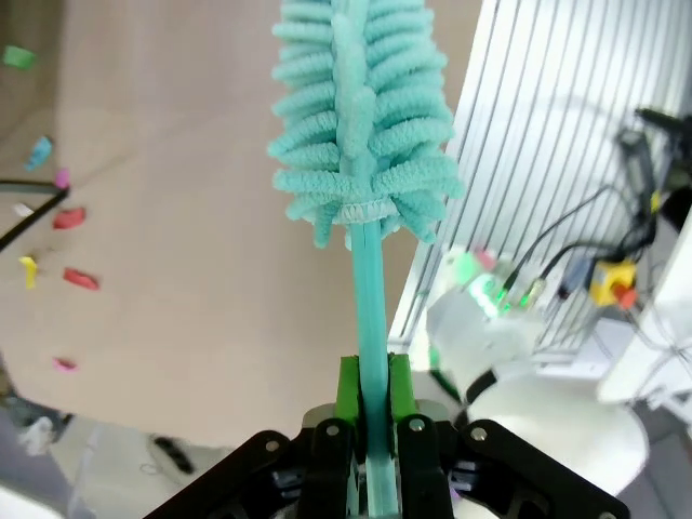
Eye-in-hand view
Question: Depth to the surface at (338, 70), please.
[A] 10.8 centimeters
[B] 4.3 centimeters
[C] 6.8 centimeters
Answer: A

Question: Depth to the surface at (647, 132), please.
[A] 104.2 centimeters
[B] 213.5 centimeters
[C] 50.9 centimeters
Answer: C

Question: Depth to the surface at (91, 397), please.
[A] 49.3 centimeters
[B] 25.0 centimeters
Answer: A

